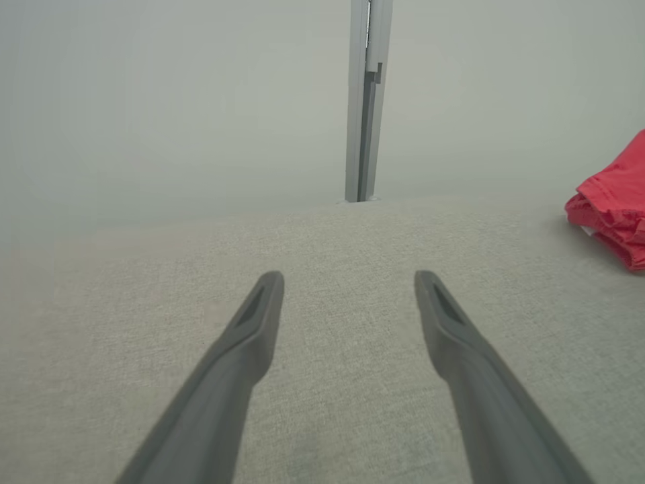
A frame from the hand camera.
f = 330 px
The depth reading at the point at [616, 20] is 25.3 inches.
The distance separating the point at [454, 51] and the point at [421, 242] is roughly 20.2 inches.
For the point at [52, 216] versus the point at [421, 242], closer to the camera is the point at [421, 242].
